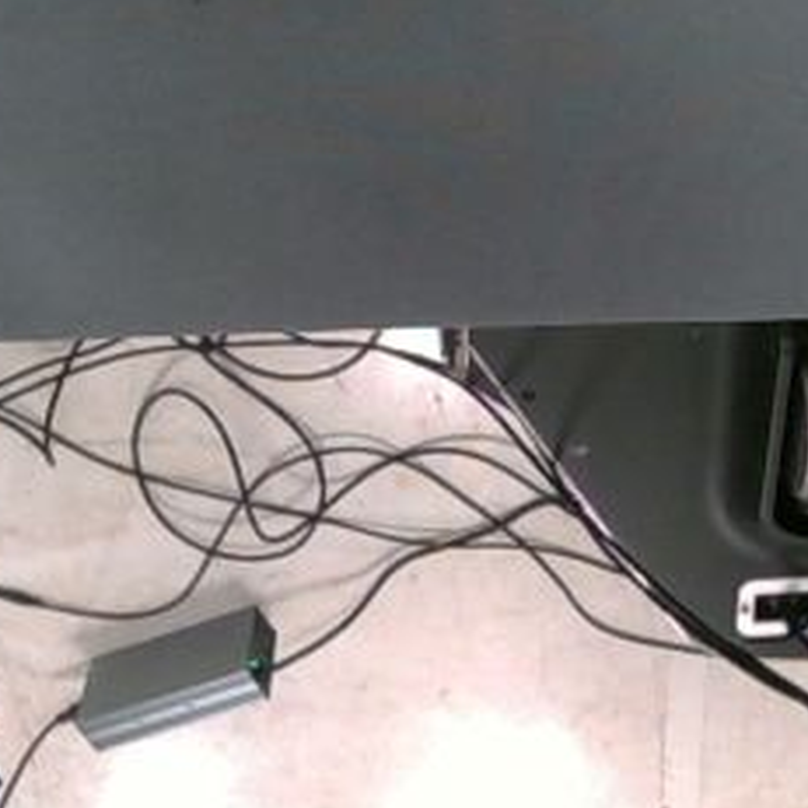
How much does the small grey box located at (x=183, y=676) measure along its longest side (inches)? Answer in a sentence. The real-world length of the small grey box located at (x=183, y=676) comes to approximately 8.8 inches.
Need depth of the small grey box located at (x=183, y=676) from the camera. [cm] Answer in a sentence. In camera coordinates, the small grey box located at (x=183, y=676) has a depth of 142.4 centimeters.
